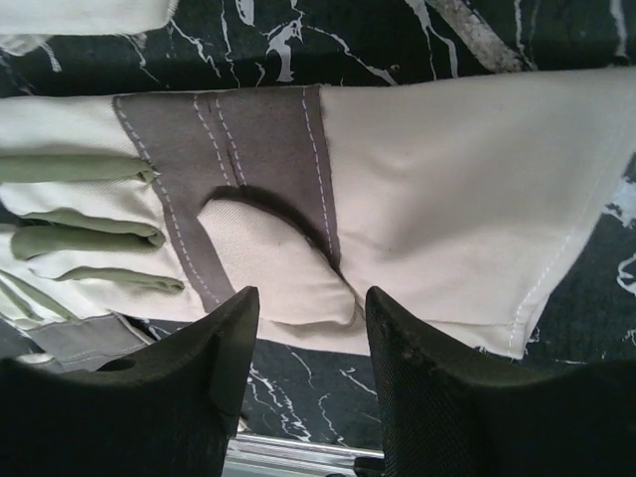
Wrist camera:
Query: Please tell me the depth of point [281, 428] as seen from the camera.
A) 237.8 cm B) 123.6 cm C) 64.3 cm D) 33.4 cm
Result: D
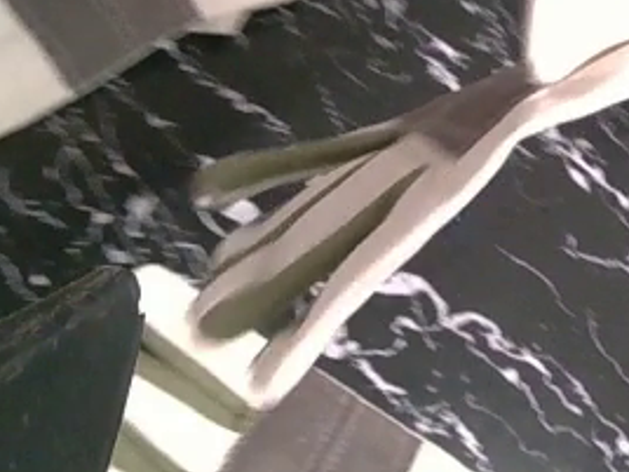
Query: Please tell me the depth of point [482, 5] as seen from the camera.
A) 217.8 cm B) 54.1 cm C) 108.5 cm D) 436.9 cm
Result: B
